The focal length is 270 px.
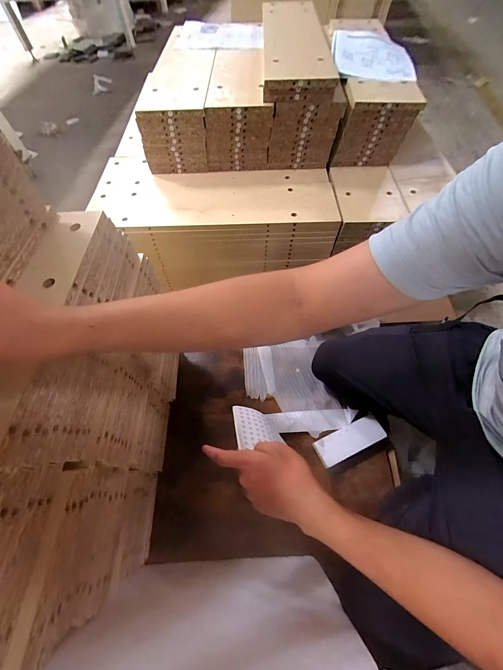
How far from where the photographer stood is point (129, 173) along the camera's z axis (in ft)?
2.614

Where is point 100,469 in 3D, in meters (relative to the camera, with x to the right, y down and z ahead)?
(-0.201, 0.180, 0.366)

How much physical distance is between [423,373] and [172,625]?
1.927 feet

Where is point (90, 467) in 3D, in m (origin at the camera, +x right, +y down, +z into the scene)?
(-0.198, 0.163, 0.337)

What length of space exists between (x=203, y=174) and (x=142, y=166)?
0.192 m

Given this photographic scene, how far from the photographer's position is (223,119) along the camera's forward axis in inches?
26.70

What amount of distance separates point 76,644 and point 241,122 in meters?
0.955

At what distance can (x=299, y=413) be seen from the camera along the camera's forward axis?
704 mm

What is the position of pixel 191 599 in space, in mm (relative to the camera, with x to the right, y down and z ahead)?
(-82, 359, 371)

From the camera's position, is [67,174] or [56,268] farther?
[67,174]

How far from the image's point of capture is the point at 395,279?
23.5 cm

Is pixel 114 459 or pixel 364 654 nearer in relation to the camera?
pixel 364 654

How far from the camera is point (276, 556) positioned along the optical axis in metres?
0.580

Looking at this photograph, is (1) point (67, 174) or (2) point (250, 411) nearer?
(2) point (250, 411)

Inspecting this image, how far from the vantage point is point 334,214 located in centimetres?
69.6

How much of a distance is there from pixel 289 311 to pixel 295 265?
52.7 centimetres

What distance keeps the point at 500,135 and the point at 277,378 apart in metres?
2.509

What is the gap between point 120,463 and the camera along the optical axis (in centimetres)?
40.4

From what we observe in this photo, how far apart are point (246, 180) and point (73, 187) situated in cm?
138.8

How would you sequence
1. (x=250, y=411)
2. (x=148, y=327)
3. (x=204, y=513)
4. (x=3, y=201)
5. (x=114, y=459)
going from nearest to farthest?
(x=148, y=327) < (x=3, y=201) < (x=114, y=459) < (x=250, y=411) < (x=204, y=513)

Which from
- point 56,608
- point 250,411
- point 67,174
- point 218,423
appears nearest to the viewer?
point 56,608

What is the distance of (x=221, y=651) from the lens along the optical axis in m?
0.274

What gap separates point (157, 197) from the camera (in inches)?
29.05
